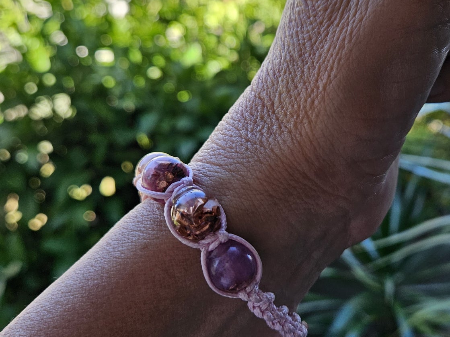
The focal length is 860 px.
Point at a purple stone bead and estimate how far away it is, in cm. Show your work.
Pixel: (231, 266)
Edges: (230, 239), (232, 292)
Size in pixels = sqrt((232 - 230)^2 + (292 - 239)^2) = 53 px
Real size: about 1.6 cm
Distance from the camera = focal length * real size / size in pixels = 860 * 1.6 / 53 = 26.0 cm
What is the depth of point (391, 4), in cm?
24.9
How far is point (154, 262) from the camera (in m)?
0.261
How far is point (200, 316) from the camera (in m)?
0.267
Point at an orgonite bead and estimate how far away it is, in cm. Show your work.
Pixel: (194, 214)
Edges: (177, 190), (210, 233)
Size in pixels = sqrt((210 - 177)^2 + (233 - 190)^2) = 54 px
Real size: about 1.6 cm
Distance from the camera = focal length * real size / size in pixels = 860 * 1.6 / 54 = 25.5 cm
